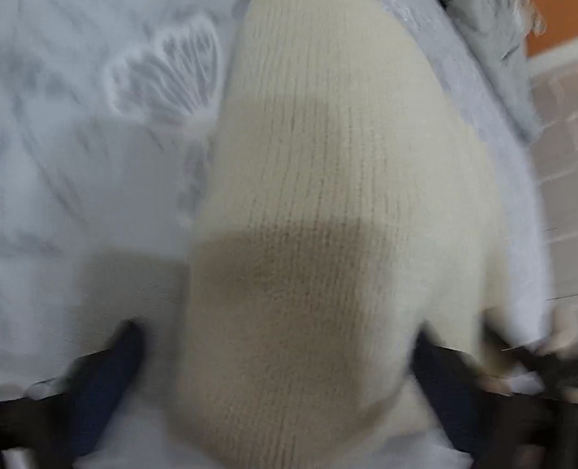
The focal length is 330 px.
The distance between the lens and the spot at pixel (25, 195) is 3.5 in.
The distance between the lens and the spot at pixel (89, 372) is 2.9 in.
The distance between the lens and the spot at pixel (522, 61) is 46.1 in.
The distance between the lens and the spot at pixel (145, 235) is 4.6 in.
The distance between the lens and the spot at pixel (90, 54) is 4.3 in.
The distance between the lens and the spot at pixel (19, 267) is 3.3 in.
